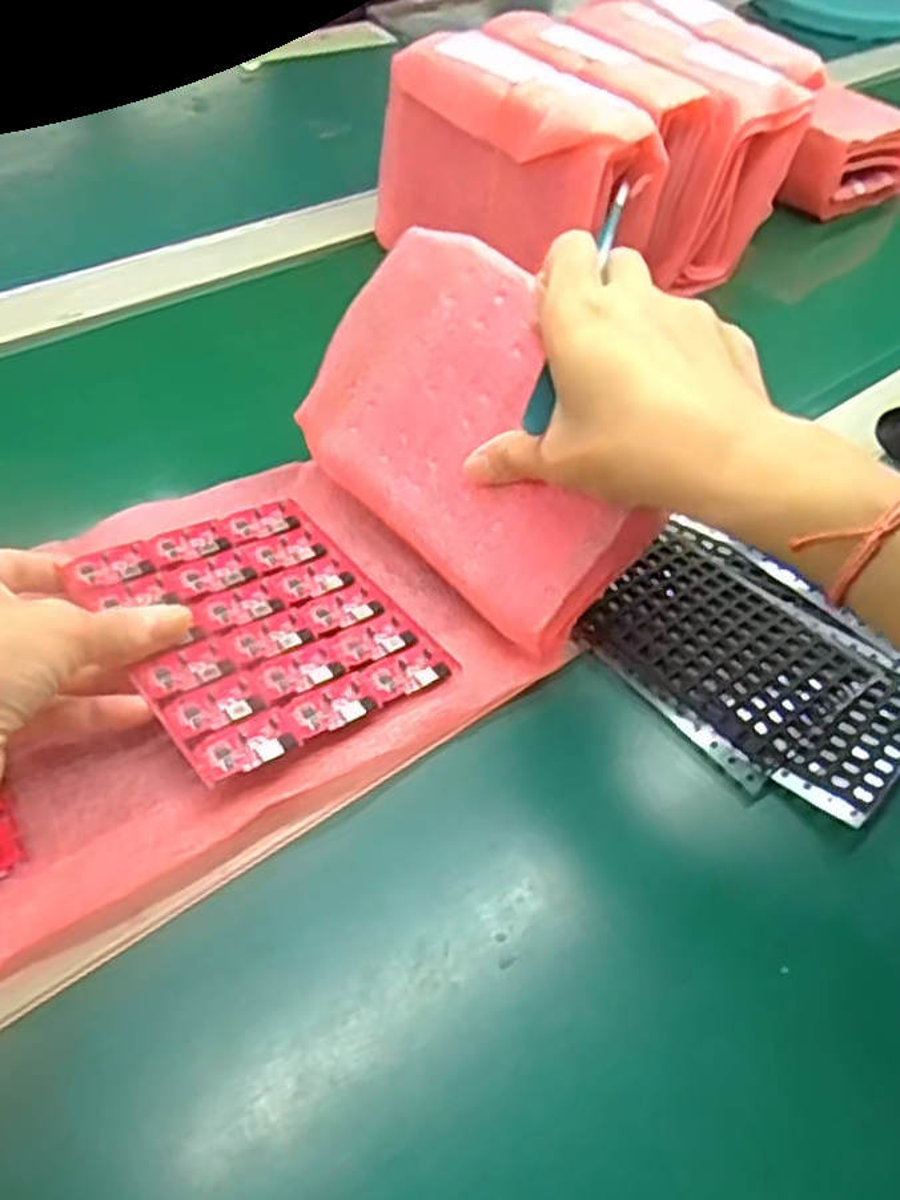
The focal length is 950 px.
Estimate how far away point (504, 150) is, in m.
0.52
